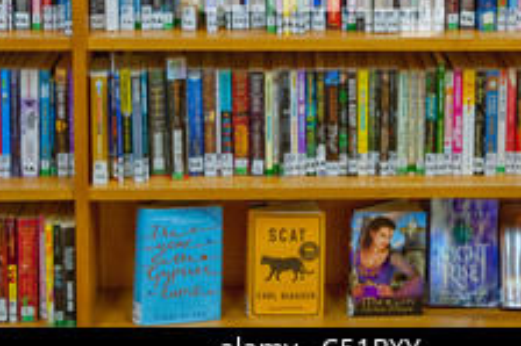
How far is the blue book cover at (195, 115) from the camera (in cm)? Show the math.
Endpoints: (195, 68), (195, 175)
Real size: about 23.1 cm
Apparent size = 175 - 68 = 107 px
Focal length: about 1150 px
Distance = focal length * real size / apparent size = 1150 * 23.1 / 107 = 248.3 cm
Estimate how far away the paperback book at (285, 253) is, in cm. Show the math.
Endpoints: (285, 204), (285, 316)
Real size: about 25.0 cm
Apparent size = 316 - 204 = 112 px
Distance = focal length * real size / apparent size = 1150 * 25.0 / 112 = 256.7 cm
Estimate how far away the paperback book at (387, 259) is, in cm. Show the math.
Endpoints: (387, 203), (387, 315)
Real size: about 25.2 cm
Apparent size = 315 - 203 = 112 px
Distance = focal length * real size / apparent size = 1150 * 25.2 / 112 = 258.8 cm
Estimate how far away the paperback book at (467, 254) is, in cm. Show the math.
Endpoints: (463, 199), (462, 307)
Real size: about 24.9 cm
Apparent size = sqrt((463 - 462)^2 + (307 - 199)^2) = 108 px
Distance = focal length * real size / apparent size = 1150 * 24.9 / 108 = 265.1 cm
